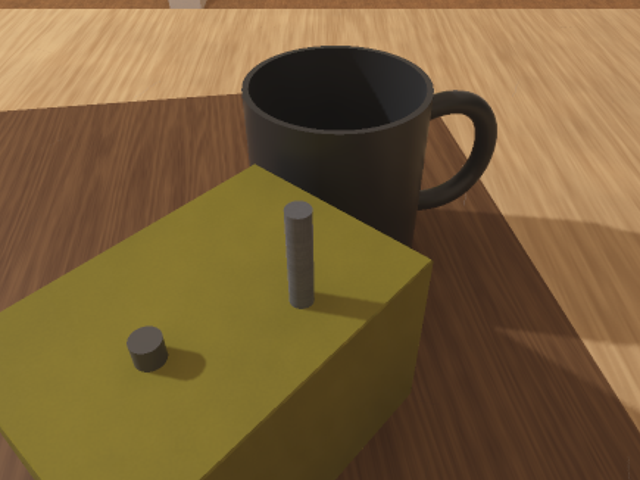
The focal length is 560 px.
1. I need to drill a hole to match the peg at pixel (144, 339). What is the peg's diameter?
0.8 centimeters
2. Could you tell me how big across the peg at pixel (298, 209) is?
0.7 centimeters
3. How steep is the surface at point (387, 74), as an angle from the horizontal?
90°
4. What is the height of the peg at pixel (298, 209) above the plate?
3.2 centimeters
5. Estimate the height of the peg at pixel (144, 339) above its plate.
0.7 centimeters
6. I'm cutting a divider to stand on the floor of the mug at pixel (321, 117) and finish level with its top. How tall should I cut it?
8.2 centimeters
